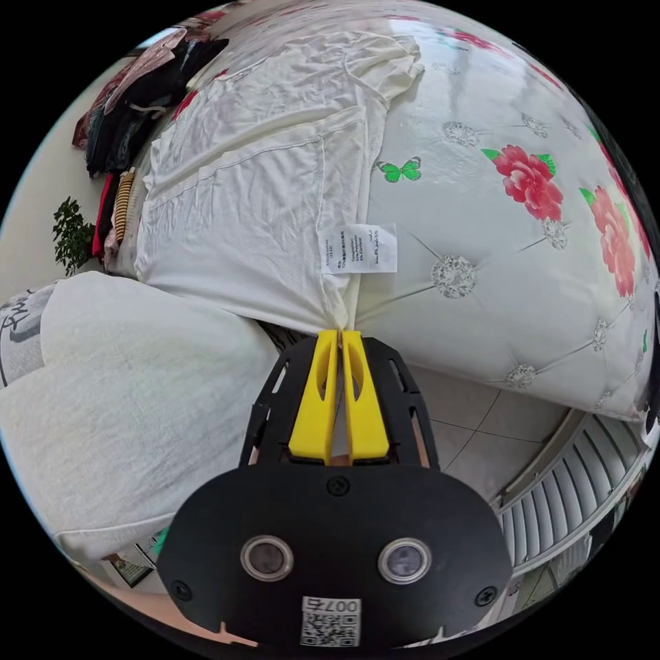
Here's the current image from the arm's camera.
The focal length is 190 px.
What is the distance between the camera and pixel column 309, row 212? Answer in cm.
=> about 13.7 cm
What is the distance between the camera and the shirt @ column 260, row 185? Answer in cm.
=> about 14.5 cm
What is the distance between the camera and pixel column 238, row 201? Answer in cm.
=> about 15.8 cm
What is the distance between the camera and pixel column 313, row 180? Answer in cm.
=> about 12.8 cm
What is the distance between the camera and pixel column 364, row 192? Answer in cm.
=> about 11.8 cm
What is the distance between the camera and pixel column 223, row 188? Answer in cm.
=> about 16.1 cm
